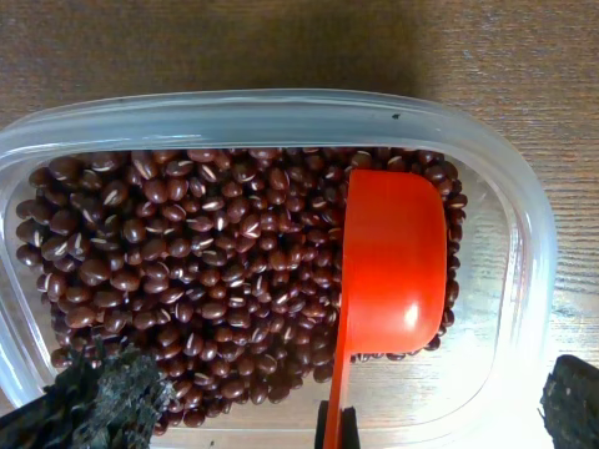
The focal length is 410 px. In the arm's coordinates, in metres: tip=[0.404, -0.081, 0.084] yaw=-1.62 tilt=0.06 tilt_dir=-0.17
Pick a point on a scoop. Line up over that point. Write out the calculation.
Scoop: pixel (393, 237)
Where the gripper would land: (357, 328)
Gap right in the picture ≈ 0.009 m
Gap up in the picture ≈ 0.024 m
Picture right, in the arm's axes = (cos(yaw), sin(yaw)) = (cos(-1.62), sin(-1.62)) = (-0.049, -0.999)
Picture up, in the arm's axes = (-sin(yaw), cos(yaw)) = (0.999, -0.049)
Move = gap right · picture right + gap up · picture up = 0.009 · (-0.049, -0.999) + 0.024 · (0.999, -0.049) = (0.024, -0.010) m
Goal = tip + move = (0.404, -0.081) + (0.024, -0.010) = (0.428, -0.091) m
Distance to move = √(0.024² + (-0.010)²) = 0.026 m
Lined up before moving (within 0.02 m)? 0.026 ≥ 0.02, so no
